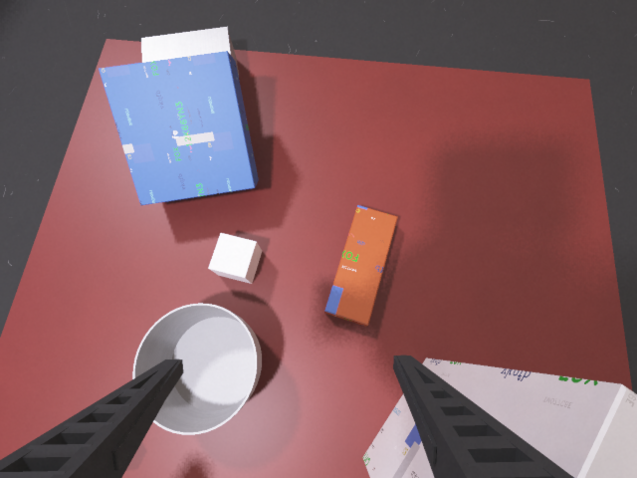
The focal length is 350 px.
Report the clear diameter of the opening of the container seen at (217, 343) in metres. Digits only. 0.069
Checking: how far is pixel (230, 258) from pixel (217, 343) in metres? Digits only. 0.061
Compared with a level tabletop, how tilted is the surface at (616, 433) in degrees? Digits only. 0
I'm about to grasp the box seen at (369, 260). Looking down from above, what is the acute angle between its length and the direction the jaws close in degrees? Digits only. 71
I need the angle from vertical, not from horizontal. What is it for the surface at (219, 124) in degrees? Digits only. 55
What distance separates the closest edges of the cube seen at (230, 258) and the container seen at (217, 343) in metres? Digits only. 0.023
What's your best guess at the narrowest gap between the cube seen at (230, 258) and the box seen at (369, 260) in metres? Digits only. 0.057
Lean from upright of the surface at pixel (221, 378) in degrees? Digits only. 90
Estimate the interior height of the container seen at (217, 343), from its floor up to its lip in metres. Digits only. 0.041
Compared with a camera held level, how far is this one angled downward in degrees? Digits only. 73
